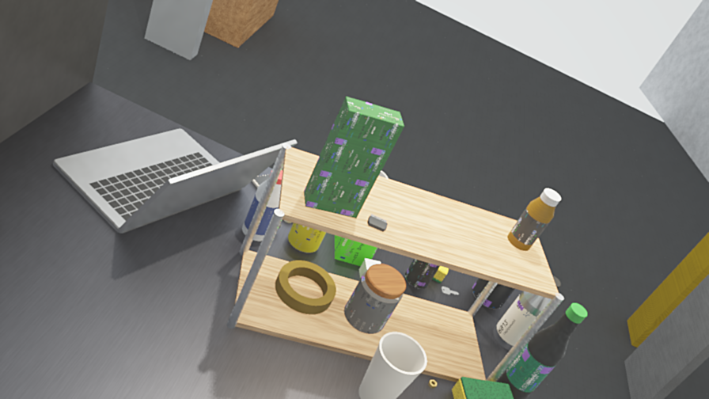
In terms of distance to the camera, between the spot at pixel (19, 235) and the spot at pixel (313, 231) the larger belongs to the spot at pixel (313, 231).
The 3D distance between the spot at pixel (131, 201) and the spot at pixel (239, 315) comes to 13 inches.
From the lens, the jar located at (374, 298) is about 46 inches away.
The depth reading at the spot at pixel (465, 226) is 46 inches.
